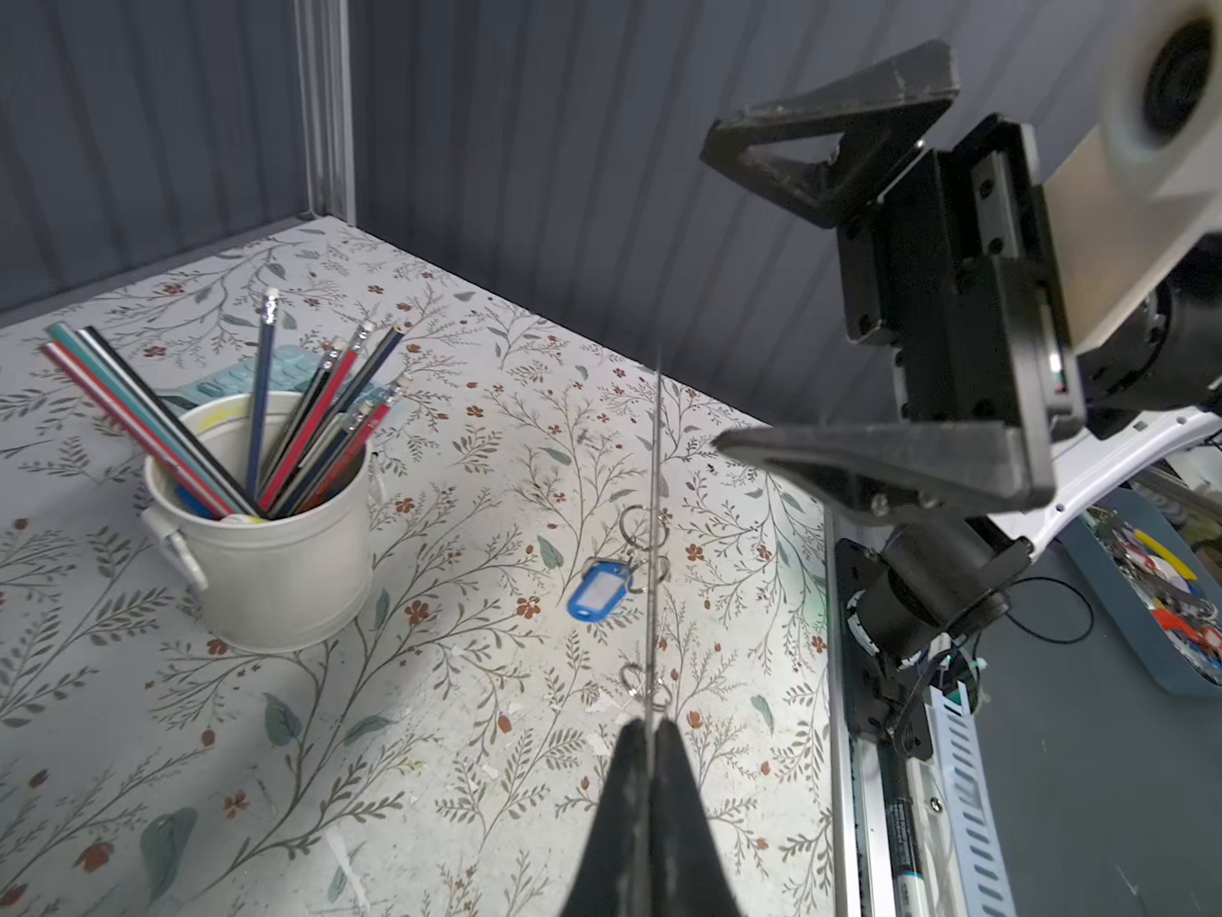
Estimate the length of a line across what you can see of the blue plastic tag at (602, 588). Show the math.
Actual size ≈ 5.6 cm
Opposite edges: (584, 621), (619, 561)
Size in the image = √((619 − 584)² + (621 − 561)²) = 69 px
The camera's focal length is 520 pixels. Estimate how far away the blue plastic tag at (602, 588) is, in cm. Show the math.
Depth = focal length × actual size / size in the image = 520 × 5.6 / 69 = 42.2 cm
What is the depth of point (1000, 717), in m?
0.464
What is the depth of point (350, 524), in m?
0.286
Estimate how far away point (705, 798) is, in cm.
33.3
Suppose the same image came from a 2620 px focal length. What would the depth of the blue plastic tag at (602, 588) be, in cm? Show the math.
Depth = focal length × actual size / size in the image = 2620 × 5.6 / 69 = 212.6 cm
